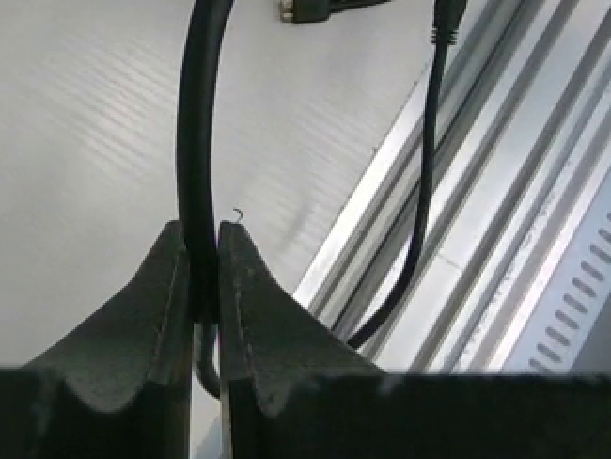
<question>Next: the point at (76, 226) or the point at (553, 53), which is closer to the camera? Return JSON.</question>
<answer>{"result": "point at (76, 226)"}</answer>
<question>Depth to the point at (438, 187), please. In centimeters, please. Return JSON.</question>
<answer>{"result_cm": 43.1}</answer>
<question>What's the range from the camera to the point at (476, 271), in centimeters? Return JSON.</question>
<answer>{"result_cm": 44.1}</answer>
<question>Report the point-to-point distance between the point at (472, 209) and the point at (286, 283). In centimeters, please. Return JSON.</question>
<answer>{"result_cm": 11.8}</answer>
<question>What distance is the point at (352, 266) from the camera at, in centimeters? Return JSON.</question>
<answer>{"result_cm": 41.7}</answer>
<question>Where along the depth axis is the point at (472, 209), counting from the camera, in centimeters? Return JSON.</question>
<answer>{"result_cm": 43.8}</answer>
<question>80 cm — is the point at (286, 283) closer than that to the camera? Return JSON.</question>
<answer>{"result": true}</answer>
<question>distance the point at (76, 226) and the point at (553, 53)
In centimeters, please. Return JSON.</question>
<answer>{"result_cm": 29.8}</answer>
